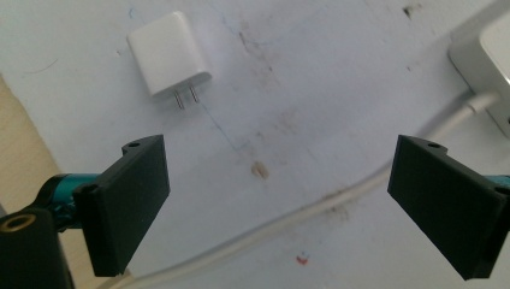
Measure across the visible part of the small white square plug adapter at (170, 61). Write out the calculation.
Physical size ≈ 5.0 cm
Endpoints: (153, 23), (184, 89)
Apparent size = √((184 - 153)² + (89 - 23)²) = 73 px
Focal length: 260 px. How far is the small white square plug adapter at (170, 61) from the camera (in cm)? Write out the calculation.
Distance from the camera = focal length × physical size / apparent size = 260 × 5.0 / 73 = 17.8 cm
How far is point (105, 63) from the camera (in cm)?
21.6
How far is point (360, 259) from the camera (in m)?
0.204
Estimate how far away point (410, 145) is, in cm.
9.4
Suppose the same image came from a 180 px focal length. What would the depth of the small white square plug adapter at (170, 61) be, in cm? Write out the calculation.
Distance from the camera = focal length × physical size / apparent size = 180 × 5.0 / 73 = 12.3 cm
